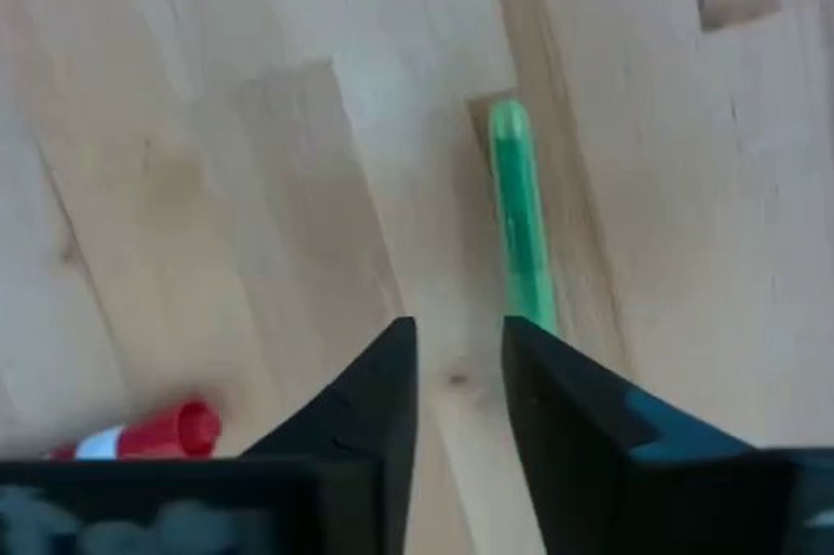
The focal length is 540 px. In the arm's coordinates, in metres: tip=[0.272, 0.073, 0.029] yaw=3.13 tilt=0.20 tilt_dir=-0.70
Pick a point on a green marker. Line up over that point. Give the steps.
Green marker: pixel (529, 284)
Where the gripper would land: (479, 285)
Gap right in the image ≈ 0.013 m
Gap up in the image ≈ 0.001 m
Image right, in the arm's axes = (cos(yaw), sin(yaw)) = (cos(3.13), sin(3.13)) = (-1.000, 0.012)
Image up, in the arm's axes = (-sin(yaw), cos(yaw)) = (-0.012, -1.000)
Move = gap right × image right + gap up × image up = 0.013 × (-1.000, 0.012) + 0.001 × (-0.012, -1.000) = (-0.013, -0.001) m
Goal = tip + move = (0.272, 0.073) + (-0.013, -0.001) = (0.259, 0.072) m
Distance to move = √((-0.013)² + (-0.001)²) = 0.013 m
Lined up before moving (within 0.02 m)? 0.013 < 0.02, so yes
